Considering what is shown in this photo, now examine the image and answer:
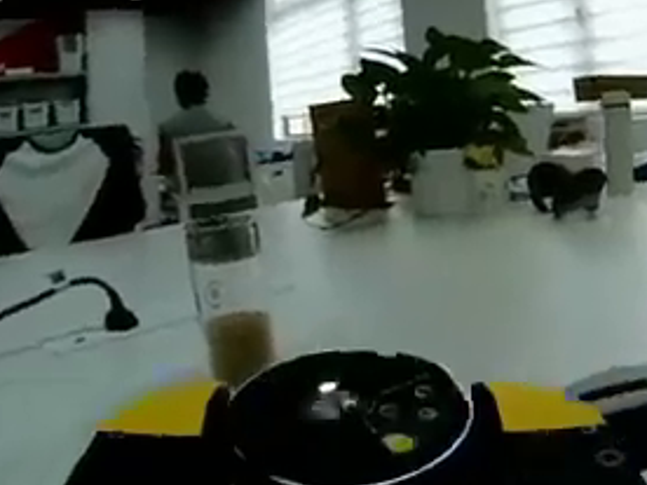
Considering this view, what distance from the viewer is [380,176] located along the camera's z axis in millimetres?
1063

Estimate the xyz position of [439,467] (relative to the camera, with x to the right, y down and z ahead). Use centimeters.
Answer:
(2.1, 4.3, 8.4)

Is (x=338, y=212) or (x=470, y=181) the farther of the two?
(x=338, y=212)

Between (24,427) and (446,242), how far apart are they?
61.5 centimetres

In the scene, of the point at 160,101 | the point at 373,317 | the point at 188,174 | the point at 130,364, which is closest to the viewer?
the point at 130,364

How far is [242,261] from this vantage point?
1.146ft

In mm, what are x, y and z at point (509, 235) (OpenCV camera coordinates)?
(284, -6, 717)

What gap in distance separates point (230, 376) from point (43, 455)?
0.510 ft

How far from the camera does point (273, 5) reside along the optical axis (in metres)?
4.038

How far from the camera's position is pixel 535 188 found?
33.49 inches

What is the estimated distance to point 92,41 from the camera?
4424mm

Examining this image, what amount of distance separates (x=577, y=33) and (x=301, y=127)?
8.144ft

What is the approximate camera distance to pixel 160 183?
291.1 centimetres

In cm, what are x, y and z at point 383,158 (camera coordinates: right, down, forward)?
(11.6, -16.3, 94.2)

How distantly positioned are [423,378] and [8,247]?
3.770 ft

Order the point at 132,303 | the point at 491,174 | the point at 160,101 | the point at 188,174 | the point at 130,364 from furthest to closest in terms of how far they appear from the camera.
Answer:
the point at 160,101
the point at 188,174
the point at 491,174
the point at 132,303
the point at 130,364

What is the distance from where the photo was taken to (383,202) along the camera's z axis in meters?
1.084

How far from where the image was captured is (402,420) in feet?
0.318

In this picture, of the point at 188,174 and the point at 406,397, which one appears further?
the point at 188,174

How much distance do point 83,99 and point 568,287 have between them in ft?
16.356

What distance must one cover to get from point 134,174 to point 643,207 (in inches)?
42.89

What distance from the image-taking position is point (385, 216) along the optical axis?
1.011 meters

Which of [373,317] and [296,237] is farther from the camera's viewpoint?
[296,237]
